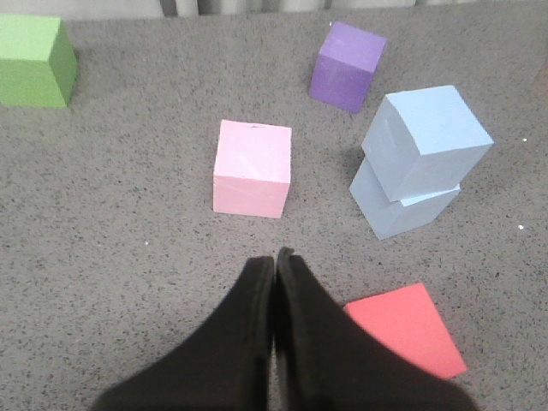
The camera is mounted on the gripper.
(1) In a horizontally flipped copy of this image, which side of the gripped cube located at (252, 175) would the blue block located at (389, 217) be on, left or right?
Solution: left
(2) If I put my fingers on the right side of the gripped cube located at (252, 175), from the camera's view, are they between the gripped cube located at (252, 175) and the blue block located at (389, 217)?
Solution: yes
